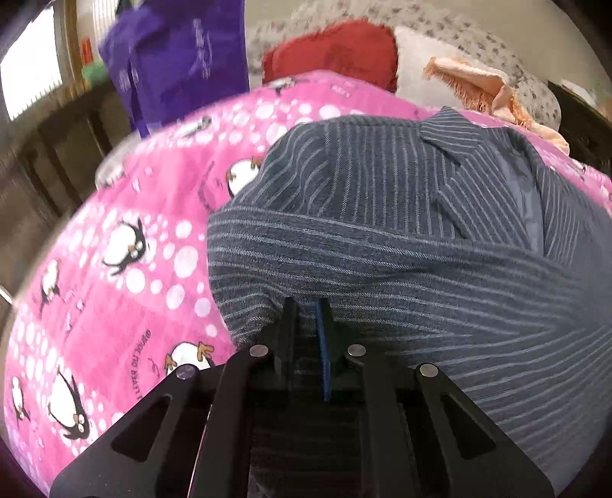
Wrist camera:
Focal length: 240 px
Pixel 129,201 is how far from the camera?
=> I'd estimate 168 mm.
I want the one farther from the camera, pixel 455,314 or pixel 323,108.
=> Pixel 323,108, I'd say.
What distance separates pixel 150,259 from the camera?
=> Somewhere near 135 mm.
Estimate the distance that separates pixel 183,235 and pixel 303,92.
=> Just about 171 mm.
